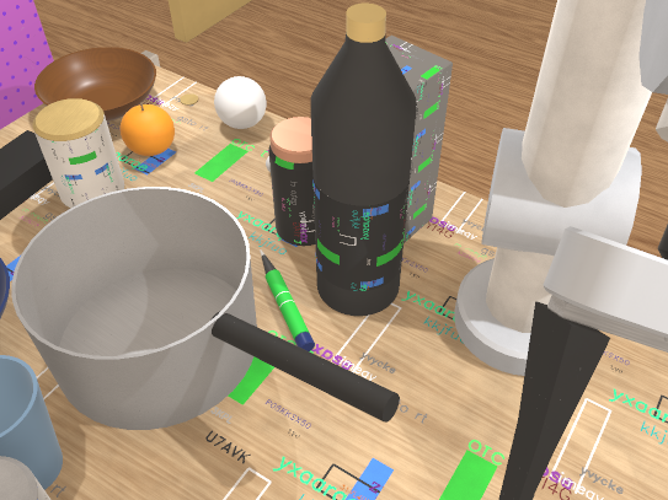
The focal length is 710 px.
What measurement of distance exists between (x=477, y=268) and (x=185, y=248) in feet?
1.00

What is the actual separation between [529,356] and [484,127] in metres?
1.97

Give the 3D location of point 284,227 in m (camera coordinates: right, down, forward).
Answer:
(-0.053, -0.024, 0.771)

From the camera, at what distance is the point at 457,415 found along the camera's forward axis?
0.64 metres

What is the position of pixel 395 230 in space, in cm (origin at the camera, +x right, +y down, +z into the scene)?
(5.7, -1.8, 64.9)

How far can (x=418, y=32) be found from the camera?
2.52 meters

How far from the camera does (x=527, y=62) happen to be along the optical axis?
239.0 cm

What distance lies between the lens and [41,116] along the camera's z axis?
2.537 feet

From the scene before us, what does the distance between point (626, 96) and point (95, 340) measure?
1.723 ft

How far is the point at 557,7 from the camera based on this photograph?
0.45 metres

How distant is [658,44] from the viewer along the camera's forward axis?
25.1 centimetres

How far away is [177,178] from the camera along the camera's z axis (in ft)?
2.85

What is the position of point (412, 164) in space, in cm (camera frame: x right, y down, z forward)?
(8.0, -8.7, 70.8)

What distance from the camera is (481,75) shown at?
233.3 centimetres

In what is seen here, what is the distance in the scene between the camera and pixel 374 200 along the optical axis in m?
0.61
